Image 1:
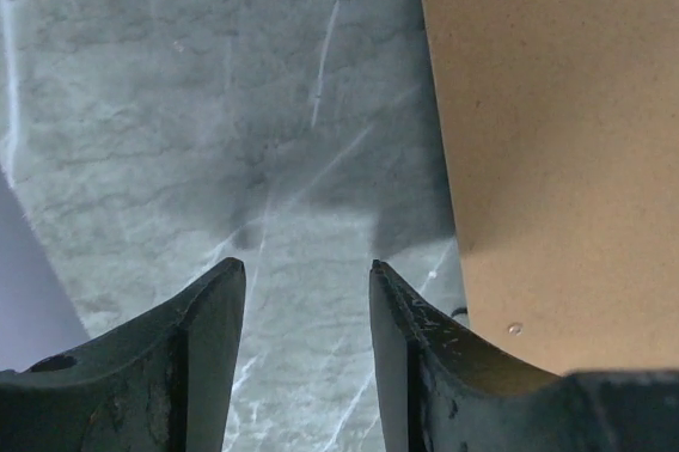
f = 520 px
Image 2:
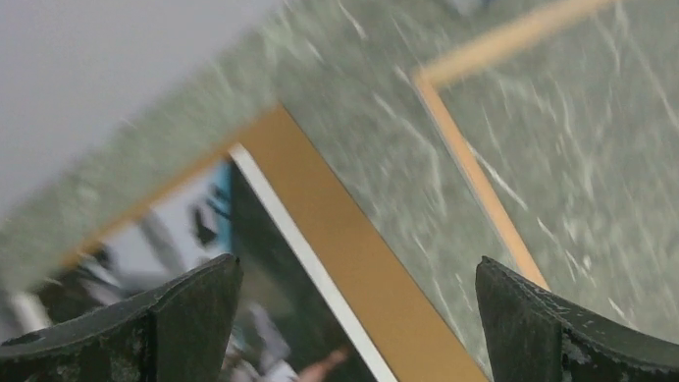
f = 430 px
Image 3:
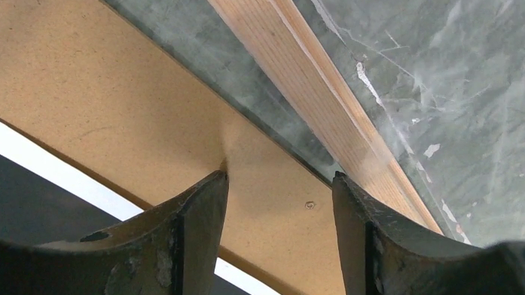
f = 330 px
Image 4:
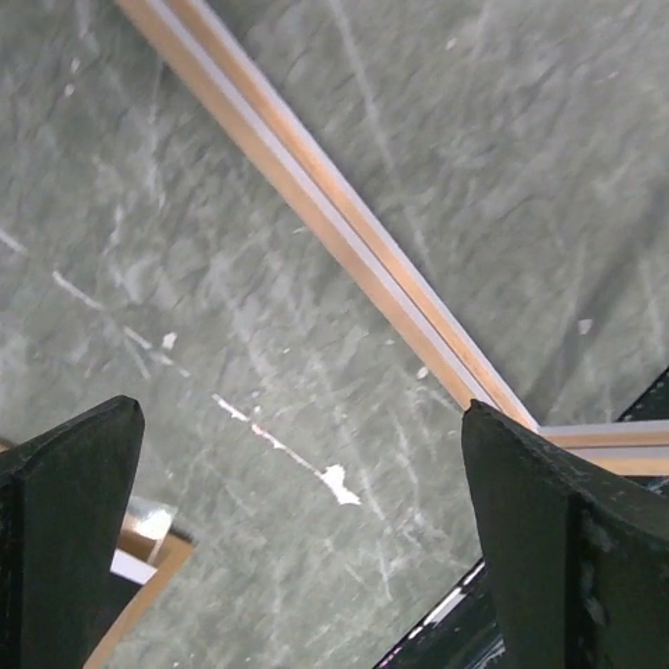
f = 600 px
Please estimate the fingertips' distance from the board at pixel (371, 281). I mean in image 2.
The fingertips are 29.0 centimetres from the board at pixel (371, 281).
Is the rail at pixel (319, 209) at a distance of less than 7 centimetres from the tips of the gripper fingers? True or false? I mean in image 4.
False.
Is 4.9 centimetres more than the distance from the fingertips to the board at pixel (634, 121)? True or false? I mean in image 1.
False.
